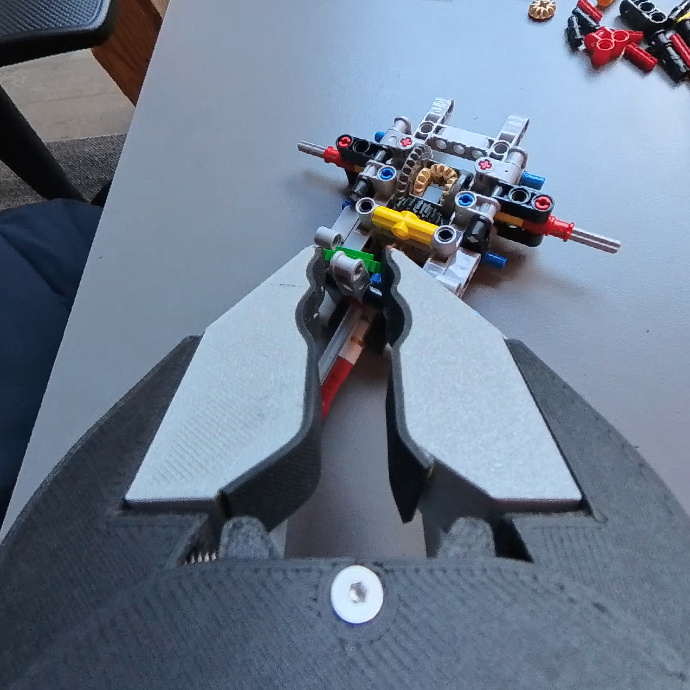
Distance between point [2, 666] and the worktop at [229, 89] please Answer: ~24.6 cm
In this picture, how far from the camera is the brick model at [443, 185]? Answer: I'd say 16.5 cm.
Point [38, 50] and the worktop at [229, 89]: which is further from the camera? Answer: Looks like point [38, 50].
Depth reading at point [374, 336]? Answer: It's about 16.3 cm away.
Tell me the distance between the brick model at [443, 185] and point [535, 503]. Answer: The distance is about 13.2 cm.
